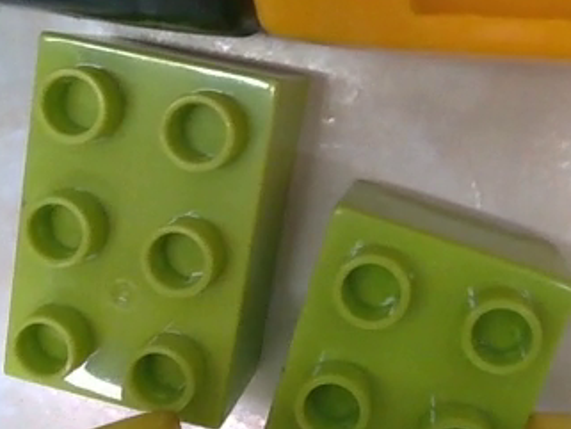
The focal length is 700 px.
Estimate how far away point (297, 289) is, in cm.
10.9
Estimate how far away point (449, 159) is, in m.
0.10
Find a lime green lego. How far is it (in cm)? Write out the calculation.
Pixel: (162, 150)
Edges: (116, 401), (176, 54)
Span in pixels = sqrt((176 - 116)**2 + (401 - 54)**2) = 352 px
Physical span ~ 4.7 cm
Distance from the camera = focal length * physical span / span in pixels = 700 * 4.7 / 352 = 9.3 cm
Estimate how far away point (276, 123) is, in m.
0.09
